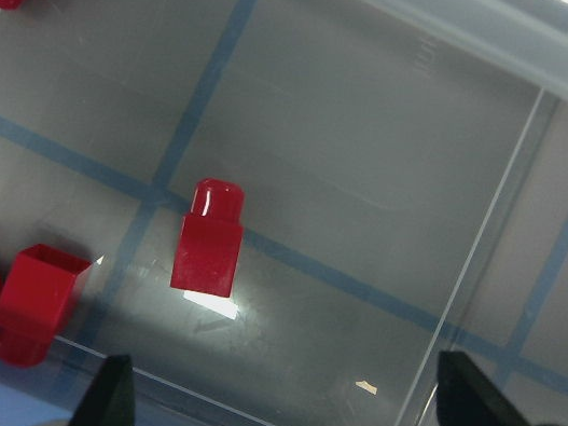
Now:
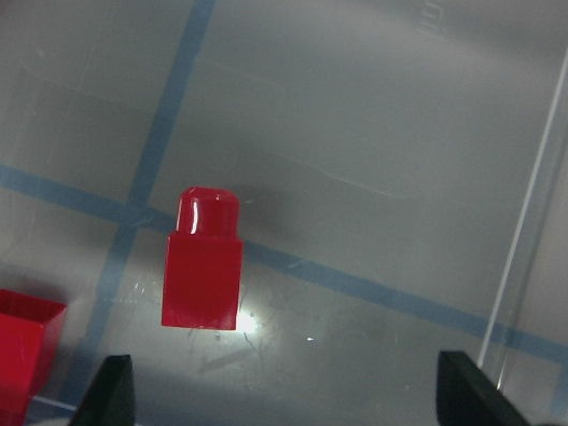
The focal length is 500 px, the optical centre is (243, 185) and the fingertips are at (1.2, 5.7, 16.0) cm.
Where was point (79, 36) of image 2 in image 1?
[128, 39]
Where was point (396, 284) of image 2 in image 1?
[366, 279]
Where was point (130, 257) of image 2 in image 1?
[148, 229]
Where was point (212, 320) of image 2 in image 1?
[212, 288]
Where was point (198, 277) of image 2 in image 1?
[204, 251]
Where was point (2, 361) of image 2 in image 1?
[39, 301]
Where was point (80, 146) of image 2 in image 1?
[118, 132]
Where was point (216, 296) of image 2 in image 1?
[216, 268]
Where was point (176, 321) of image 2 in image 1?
[182, 285]
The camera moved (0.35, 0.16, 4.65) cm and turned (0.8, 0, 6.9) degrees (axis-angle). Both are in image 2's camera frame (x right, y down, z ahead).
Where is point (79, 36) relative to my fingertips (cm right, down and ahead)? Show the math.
In image 1: (128, 39)
Lens distortion: small
Corrected for the turn = (128, 39) rotated by (-0.8, 0, -6.9) degrees = (112, 61)
Parallax in x = 112 - 79 = 33 px
Pixels from centre = 112 - 243 = -131 px
Depth = (focal length * move right - pixels from centre * move ahead) / parallax = (500 * 0.35 - (-131) * 4.65) / 33 = (175 - (-609.15)) / 33 = 784.15 / 33 = 23.8 cm
Right of the camera = (x - centre x) * depth / focal length = (79 - 243) * 23.8 / 500 = -7.8 cm
Down from the camera = (y - centre y) * depth / focal length = (36 - 185) * 23.8 / 500 = -7.1 cm
Offset = (right, down, depth) - fingertips = (-7.8, -7.1, 23.8) - (1.2, 5.7, 16.0) = (-9.0, -12.8, 7.8) cm
Would closing now pinch that exact spot? no
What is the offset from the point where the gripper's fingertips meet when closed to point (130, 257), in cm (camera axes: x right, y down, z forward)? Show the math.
In image 1: (148, 229)
Lens distortion: small
Corrected for the turn = (148, 229) rotated by (-0.8, 0, -6.9) degrees = (154, 247)
Parallax in x = 154 - 130 = 24 px
Pixels from centre = 154 - 243 = -89 px
Depth = (focal length * move right - pixels from centre * move ahead) / parallax = (500 * 0.35 - (-89) * 4.65) / 24 = (175 - (-413.85)) / 24 = 588.85 / 24 = 24.5 cm
Right of the camera = (x - centre x) * depth / focal length = (130 - 243) * 24.5 / 500 = -5.5 cm
Down from the camera = (y - centre y) * depth / focal length = (257 - 185) * 24.5 / 500 = 3.5 cm
Offset = (right, down, depth) - fingertips = (-5.5, 3.5, 24.5) - (1.2, 5.7, 16.0) = (-6.7, -2.2, 8.5) cm
Would closing now pinch that exact spot? no
